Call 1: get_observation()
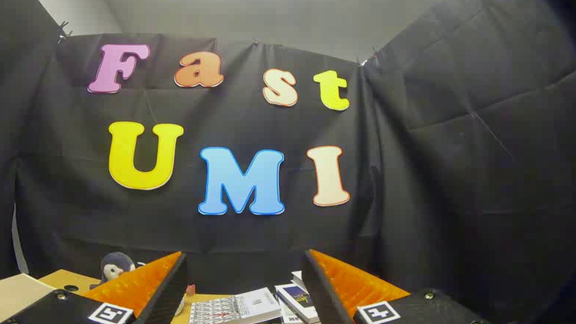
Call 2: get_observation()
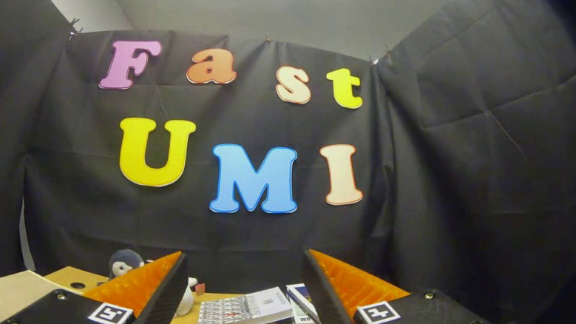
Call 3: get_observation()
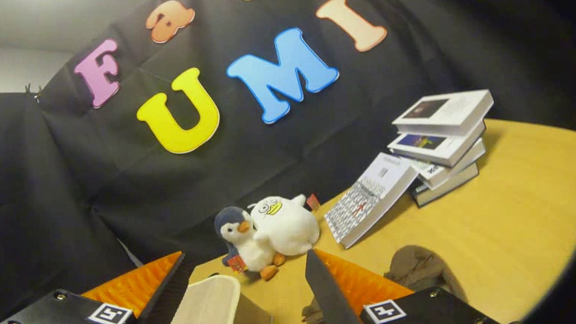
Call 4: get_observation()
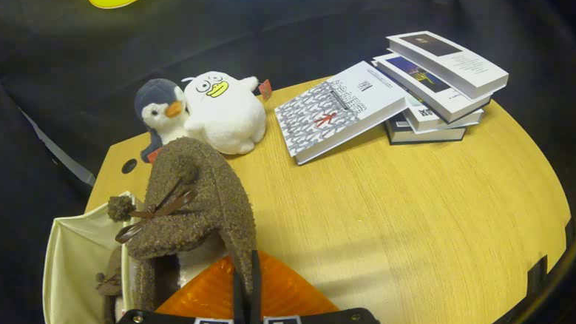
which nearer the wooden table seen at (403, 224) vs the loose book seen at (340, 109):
wooden table
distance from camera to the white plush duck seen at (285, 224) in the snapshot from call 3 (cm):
57.8
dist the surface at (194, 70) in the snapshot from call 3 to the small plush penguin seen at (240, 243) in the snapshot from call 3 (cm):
76.8
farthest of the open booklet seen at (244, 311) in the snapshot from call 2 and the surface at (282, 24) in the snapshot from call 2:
surface at (282, 24) in the snapshot from call 2
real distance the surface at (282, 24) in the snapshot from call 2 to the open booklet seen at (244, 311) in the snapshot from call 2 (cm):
283.5
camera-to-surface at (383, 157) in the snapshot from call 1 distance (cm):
110.6
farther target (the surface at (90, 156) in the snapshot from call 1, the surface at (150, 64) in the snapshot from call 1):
surface at (150, 64) in the snapshot from call 1
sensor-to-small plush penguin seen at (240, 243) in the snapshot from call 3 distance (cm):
56.5
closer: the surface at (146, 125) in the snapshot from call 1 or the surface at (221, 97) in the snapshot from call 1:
surface at (146, 125) in the snapshot from call 1
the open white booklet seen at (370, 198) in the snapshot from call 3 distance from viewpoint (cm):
53.5
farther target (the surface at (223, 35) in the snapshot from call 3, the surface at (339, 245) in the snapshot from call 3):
surface at (223, 35) in the snapshot from call 3
